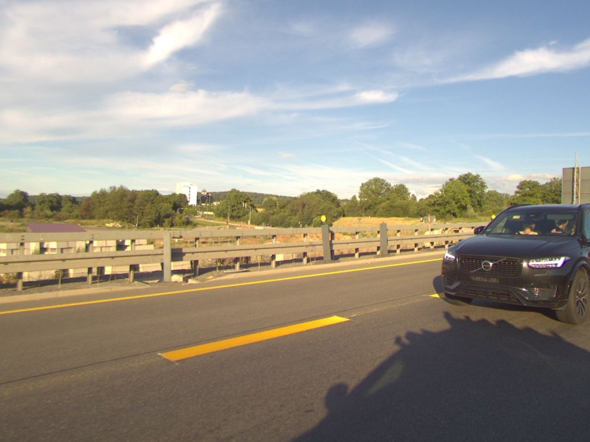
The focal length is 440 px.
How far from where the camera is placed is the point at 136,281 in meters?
9.80

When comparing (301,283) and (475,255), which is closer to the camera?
(475,255)

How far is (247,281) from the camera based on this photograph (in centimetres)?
1010

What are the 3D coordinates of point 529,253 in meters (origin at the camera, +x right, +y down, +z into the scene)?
(3.33, 0.45, 6.42)

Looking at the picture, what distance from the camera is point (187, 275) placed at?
10753 millimetres

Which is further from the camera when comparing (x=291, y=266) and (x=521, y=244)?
(x=291, y=266)

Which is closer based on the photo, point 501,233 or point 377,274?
point 501,233

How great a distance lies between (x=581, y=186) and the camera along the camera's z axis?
1437 inches

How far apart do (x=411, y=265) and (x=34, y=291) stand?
33.1ft

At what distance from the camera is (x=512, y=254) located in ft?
21.6

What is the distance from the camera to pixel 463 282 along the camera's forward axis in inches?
278

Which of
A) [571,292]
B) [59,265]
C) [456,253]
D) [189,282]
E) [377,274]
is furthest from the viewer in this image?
[377,274]

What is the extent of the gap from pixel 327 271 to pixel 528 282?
242 inches

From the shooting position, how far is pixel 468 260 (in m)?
7.12

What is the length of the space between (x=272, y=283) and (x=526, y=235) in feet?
16.4

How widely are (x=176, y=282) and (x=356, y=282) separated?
408 centimetres

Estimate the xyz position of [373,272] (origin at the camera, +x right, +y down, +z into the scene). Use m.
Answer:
(2.07, 1.32, 11.77)

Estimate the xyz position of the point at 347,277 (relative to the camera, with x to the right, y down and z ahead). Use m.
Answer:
(1.30, 1.35, 10.99)

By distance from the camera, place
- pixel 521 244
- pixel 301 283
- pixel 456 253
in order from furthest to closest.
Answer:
pixel 301 283
pixel 456 253
pixel 521 244

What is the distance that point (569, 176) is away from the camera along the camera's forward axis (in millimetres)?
37138

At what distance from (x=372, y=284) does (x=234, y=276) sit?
3322 millimetres

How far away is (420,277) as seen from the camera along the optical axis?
10.9 metres

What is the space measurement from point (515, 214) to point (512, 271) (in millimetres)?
2288
